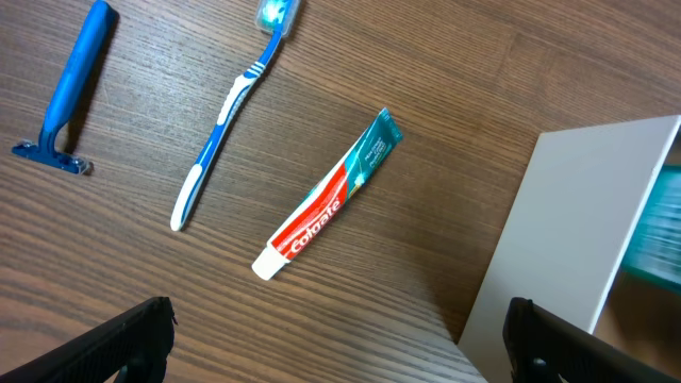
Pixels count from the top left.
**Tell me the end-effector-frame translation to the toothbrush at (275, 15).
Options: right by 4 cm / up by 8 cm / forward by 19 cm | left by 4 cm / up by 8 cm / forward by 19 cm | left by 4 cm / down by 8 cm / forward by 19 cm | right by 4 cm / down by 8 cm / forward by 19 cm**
left by 4 cm / up by 8 cm / forward by 19 cm

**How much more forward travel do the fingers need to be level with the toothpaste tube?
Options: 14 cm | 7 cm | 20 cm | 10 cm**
14 cm

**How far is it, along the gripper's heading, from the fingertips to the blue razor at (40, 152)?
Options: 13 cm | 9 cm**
13 cm

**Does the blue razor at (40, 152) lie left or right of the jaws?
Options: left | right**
left

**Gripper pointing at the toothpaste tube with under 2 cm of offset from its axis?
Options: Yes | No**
No

